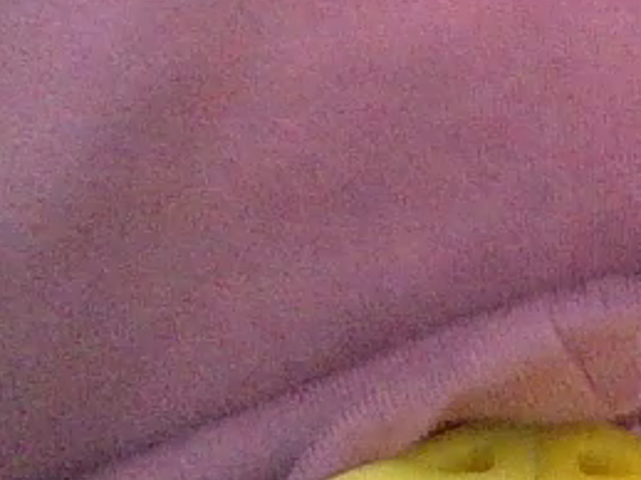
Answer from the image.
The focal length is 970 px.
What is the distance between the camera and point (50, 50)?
9.4 centimeters.
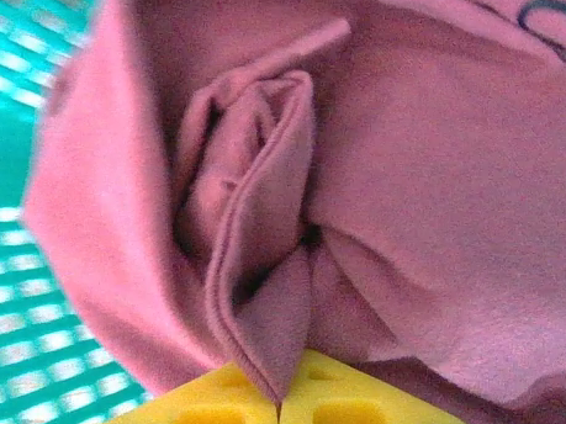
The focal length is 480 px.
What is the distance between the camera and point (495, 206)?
9.2 centimeters.
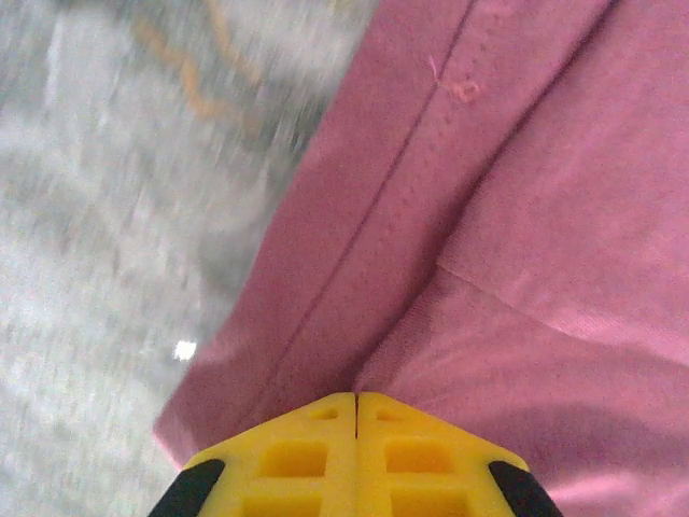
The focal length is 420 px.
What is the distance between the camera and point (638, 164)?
8.6 centimeters.
